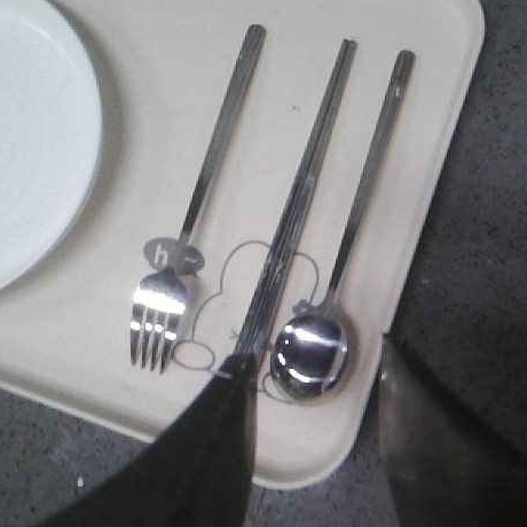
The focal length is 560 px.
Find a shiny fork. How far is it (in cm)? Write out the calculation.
Location: (162, 295)
Endpoints: (140, 360), (249, 27)
Span in pixels = sqrt((249 - 140)^2 + (360 - 27)^2) = 350 px
True span: about 18.0 cm
Depth = focal length * true span / span in pixels = 560 * 18.0 / 350 = 28.8 cm
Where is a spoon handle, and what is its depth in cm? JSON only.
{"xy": [403, 63], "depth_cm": 28.9}
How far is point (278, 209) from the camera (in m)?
0.285
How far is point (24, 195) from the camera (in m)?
0.292
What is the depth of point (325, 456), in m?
0.262
